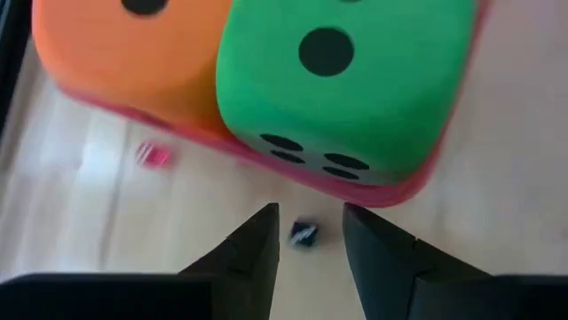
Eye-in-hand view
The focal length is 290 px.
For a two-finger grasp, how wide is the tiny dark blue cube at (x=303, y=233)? 0.015 m.
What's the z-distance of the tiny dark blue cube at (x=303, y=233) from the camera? 0.161 m.
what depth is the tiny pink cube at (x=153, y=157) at 0.199 m.
